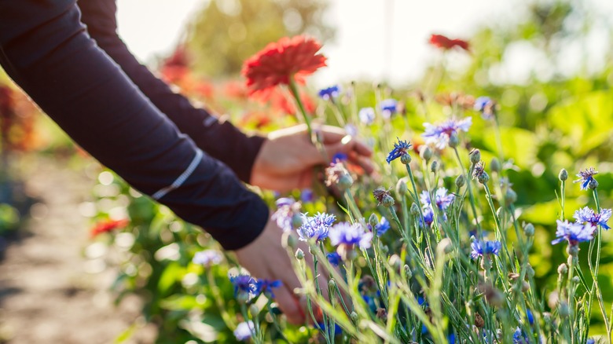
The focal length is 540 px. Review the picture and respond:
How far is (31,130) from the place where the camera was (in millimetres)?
7492

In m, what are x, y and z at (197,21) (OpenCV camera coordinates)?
(-2.83, -3.92, 13.98)

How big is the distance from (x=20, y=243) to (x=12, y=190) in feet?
7.04

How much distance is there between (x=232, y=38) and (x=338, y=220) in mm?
13349

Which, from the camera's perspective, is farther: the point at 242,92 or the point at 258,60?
the point at 242,92

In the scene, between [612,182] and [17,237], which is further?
[17,237]

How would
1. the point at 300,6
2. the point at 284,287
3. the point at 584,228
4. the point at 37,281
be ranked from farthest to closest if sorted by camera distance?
1. the point at 300,6
2. the point at 37,281
3. the point at 284,287
4. the point at 584,228

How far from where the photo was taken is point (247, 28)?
45.3 feet

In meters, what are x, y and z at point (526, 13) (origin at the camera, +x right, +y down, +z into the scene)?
(3.50, -2.52, 8.54)

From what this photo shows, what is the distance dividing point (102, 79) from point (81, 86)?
37 mm

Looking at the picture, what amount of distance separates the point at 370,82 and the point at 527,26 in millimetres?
1437

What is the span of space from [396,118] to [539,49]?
3015 millimetres

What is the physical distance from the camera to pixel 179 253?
1997 millimetres

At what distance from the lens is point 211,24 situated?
1477 centimetres

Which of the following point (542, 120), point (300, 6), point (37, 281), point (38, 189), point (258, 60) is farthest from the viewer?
point (300, 6)

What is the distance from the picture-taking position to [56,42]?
0.88 m

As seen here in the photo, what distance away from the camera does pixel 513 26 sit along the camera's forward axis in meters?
4.56

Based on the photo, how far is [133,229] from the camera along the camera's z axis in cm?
280

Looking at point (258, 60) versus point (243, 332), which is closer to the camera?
point (243, 332)

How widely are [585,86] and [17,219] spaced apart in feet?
15.9

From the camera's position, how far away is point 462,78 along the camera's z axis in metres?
3.99

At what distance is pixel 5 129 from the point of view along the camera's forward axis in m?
6.71

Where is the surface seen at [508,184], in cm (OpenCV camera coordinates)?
(28, 2, 74)
